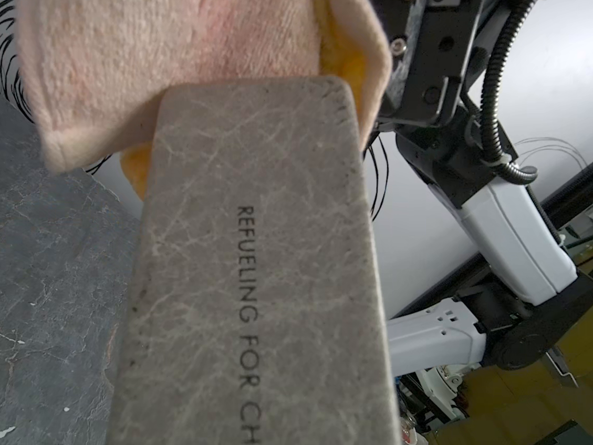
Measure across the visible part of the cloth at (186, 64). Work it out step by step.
Physical size ≈ 11.2 cm
Opposite edges: (21, 64), (390, 64)
Apparent size = 390 - 21 = 369 px
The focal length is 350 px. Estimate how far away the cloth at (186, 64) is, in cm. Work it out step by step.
Distance = focal length * physical size / apparent size = 350 * 11.2 / 369 = 10.6 cm
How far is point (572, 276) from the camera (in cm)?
34.6
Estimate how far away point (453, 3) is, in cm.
16.9
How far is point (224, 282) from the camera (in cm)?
9.4
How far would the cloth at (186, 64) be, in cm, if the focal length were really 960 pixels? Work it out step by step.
Distance = focal length * physical size / apparent size = 960 * 11.2 / 369 = 29.1 cm
